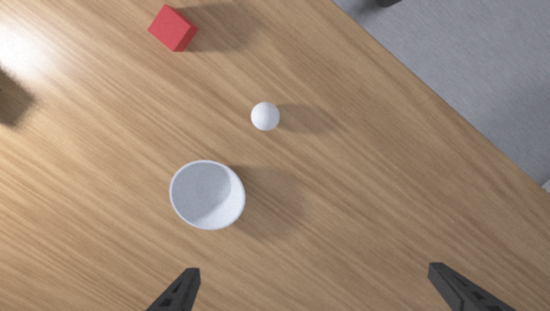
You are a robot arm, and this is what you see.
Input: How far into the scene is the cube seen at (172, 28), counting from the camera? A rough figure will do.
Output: 15 in
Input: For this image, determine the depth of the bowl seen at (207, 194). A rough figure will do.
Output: 19 in
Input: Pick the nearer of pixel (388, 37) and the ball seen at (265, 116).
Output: the ball seen at (265, 116)
